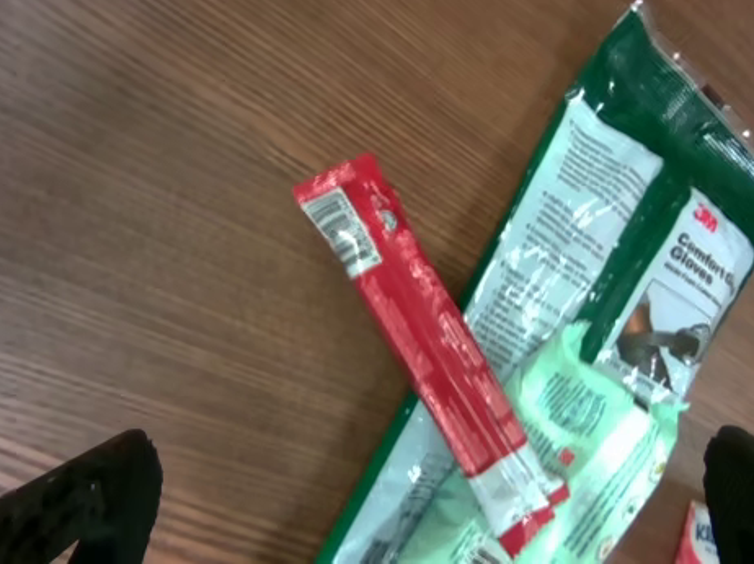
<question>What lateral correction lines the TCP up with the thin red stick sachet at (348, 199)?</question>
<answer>Left by 3.1cm</answer>
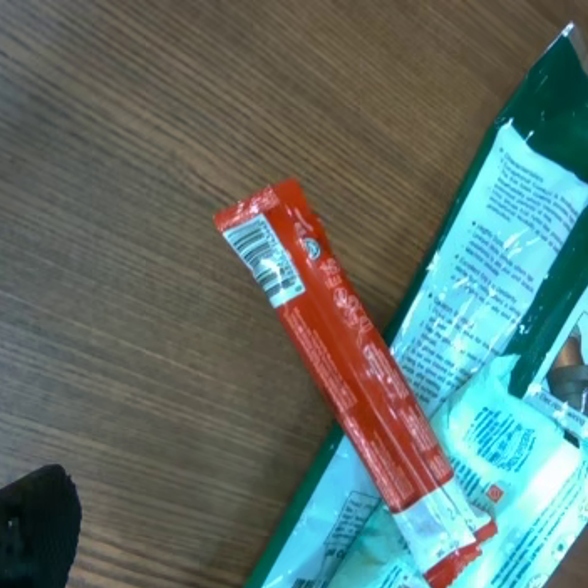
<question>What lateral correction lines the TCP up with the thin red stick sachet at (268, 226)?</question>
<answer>Left by 3.2cm</answer>
